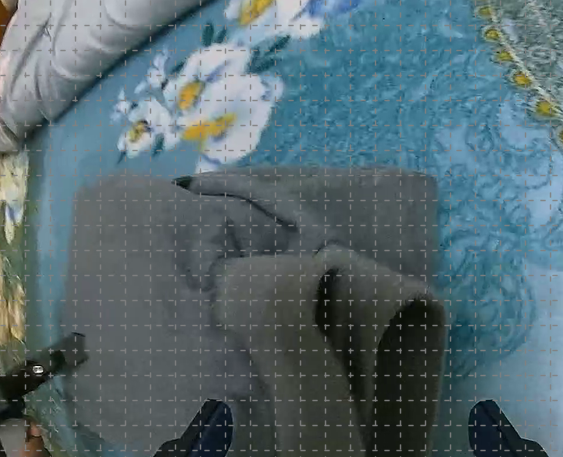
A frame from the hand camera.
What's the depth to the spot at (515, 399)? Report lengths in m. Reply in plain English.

Looks like 0.106 m.

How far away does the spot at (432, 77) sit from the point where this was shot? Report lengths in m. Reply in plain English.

0.138 m, roughly.

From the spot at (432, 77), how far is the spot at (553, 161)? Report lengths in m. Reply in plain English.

Close to 0.062 m.

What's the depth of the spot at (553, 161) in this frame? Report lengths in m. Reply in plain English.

0.108 m from the camera.

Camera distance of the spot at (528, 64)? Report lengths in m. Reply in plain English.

It's 0.115 m away.

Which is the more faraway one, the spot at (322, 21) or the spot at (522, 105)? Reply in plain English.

The spot at (322, 21) is further.

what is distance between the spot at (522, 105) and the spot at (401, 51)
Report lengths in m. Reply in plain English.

Just about 0.060 m.

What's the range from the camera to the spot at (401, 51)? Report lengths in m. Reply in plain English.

Roughly 0.148 m from the viewpoint.

